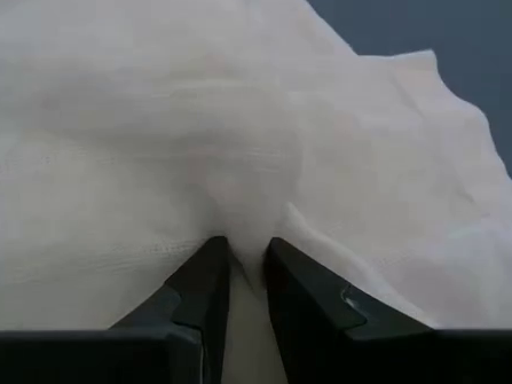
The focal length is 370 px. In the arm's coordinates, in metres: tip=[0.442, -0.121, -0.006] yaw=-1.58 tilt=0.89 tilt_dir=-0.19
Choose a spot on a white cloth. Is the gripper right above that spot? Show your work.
White cloth: pixel (93, 123)
Where the gripper would land: (243, 256)
Offset right in the picture ≈ -0.047 m
Offset up in the picture ≈ 0.035 m
Picture right, in the arm's axes = (cos(yaw), sin(yaw)) = (cos(-1.58), sin(-1.58)) = (-0.009, -1.000)
Picture up, in the arm's axes = (-sin(yaw), cos(yaw)) = (1.000, -0.009)
Move = offset right × picture right + offset up × picture up = -0.047 × (-0.009, -1.000) + 0.035 × (1.000, -0.009) = (0.035, 0.047) m
Goal = tip + move = (0.442, -0.121) + (0.035, 0.047) = (0.477, -0.074) m
Distance to move = √(0.035² + 0.047²) = 0.059 m
Lined up (within 0.02 m)? 0.059 ≥ 0.02, so no
